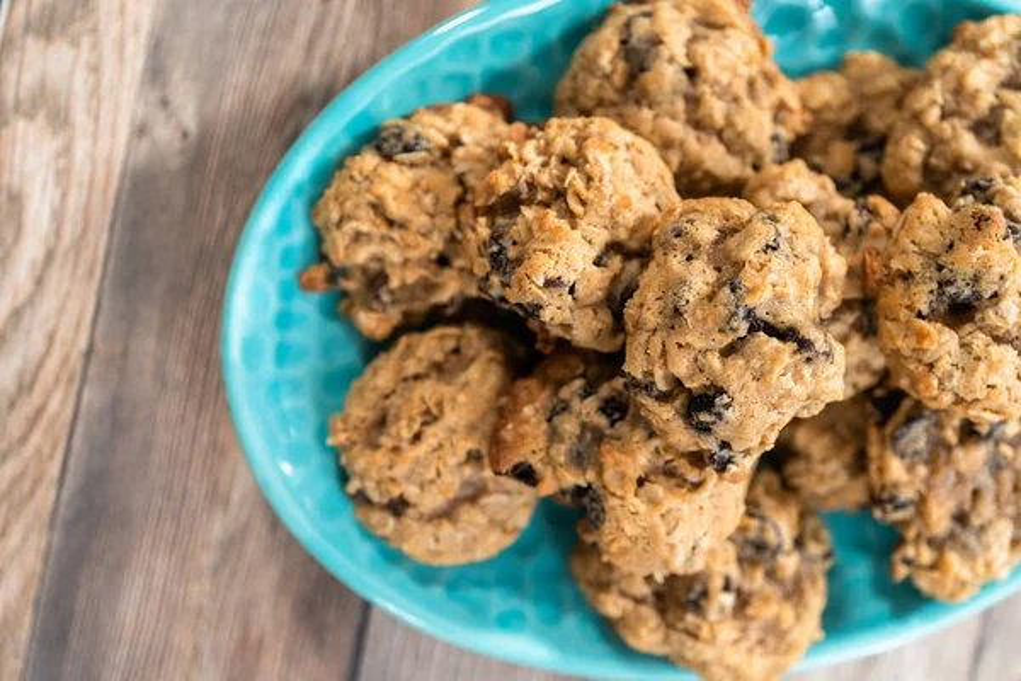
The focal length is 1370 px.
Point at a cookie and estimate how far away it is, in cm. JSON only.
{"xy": [734, 326], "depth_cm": 27.5}
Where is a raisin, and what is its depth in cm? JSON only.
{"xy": [780, 334], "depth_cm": 27.9}
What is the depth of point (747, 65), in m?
0.324
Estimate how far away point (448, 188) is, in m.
0.323
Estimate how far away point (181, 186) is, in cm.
36.7
